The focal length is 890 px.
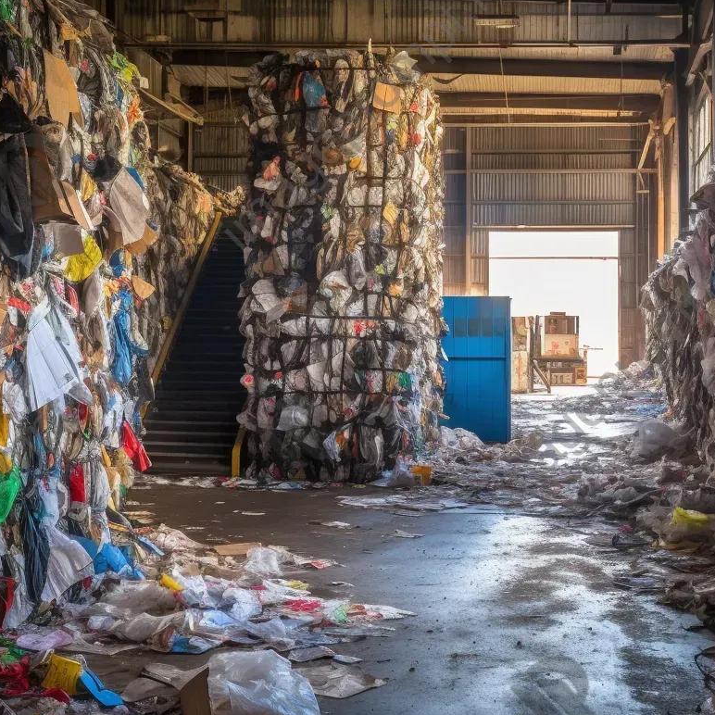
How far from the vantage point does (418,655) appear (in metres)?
3.62

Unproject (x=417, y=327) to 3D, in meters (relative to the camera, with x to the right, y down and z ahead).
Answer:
(0.60, -0.30, 8.92)

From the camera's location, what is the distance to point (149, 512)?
22.4 feet

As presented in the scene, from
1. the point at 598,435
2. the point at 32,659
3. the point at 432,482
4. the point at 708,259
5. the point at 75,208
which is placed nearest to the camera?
the point at 32,659

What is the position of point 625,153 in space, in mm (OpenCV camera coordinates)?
(6171, -4700, 20341)

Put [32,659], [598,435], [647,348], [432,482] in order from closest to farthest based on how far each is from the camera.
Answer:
[32,659] < [432,482] < [598,435] < [647,348]

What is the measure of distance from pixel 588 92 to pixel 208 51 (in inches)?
299

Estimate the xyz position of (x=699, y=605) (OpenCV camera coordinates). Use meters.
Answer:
(1.61, 1.16, 4.11)

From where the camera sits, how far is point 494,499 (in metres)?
7.34

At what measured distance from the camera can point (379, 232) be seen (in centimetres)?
846

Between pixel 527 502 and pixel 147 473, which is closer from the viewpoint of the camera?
pixel 527 502

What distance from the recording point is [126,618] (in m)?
4.19

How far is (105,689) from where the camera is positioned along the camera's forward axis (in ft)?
10.7

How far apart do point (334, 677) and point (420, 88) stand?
6987 mm

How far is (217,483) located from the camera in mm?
8229

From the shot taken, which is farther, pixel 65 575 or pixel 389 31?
pixel 389 31

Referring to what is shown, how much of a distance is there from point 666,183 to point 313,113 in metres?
11.0

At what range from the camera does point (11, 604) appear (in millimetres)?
3919

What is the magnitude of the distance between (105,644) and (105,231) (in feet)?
7.27

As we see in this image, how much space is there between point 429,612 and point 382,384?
4240 mm

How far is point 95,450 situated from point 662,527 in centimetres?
351

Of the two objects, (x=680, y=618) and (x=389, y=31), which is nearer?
(x=680, y=618)

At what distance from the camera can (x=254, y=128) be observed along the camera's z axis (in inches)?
342
